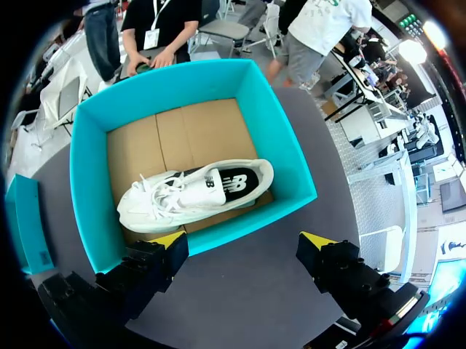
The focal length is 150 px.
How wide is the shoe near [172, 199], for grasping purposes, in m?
0.076 m
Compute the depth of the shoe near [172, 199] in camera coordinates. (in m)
0.207 m
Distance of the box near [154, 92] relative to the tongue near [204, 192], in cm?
23.0 cm
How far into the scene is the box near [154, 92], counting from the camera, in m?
0.234 m
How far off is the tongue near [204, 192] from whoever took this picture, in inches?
8.3 in
